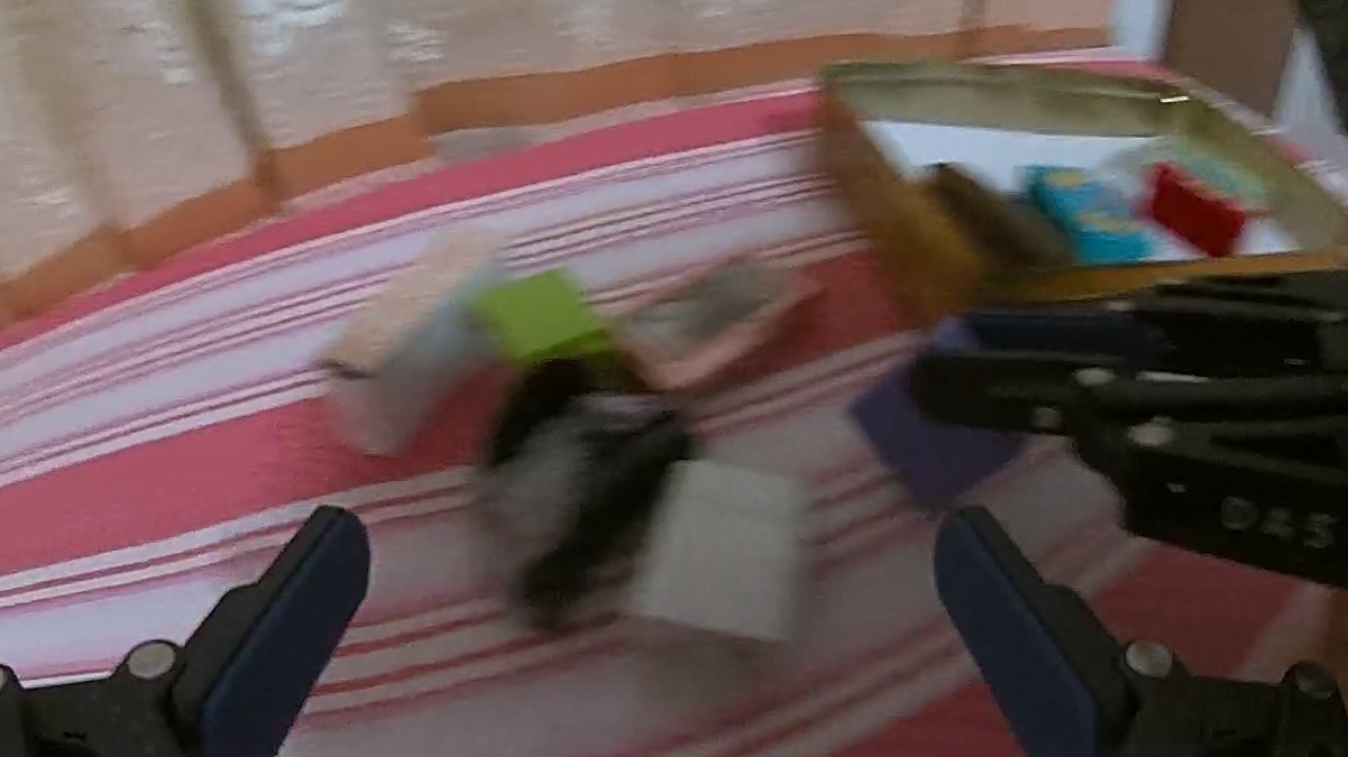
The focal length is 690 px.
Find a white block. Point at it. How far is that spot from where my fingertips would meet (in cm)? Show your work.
Where the fingertips would meet: at (647, 496), depth ≈ 13.1 cm
White block: at (722, 556), depth ≈ 15.7 cm
Ahead = object depth - fingertip depth = 15.7 - 13.1 = 2.6 cm
Right of the fingertips ≈ 1.8 cm
Down from the fingertips ≈ 2.2 cm
Distance = √(ahead² + right² + down²) = √(2.6² + 1.8² + 2.2²) = 3.9 cm
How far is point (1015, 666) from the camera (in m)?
0.075
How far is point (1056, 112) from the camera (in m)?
0.363
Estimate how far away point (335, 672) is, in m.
0.152
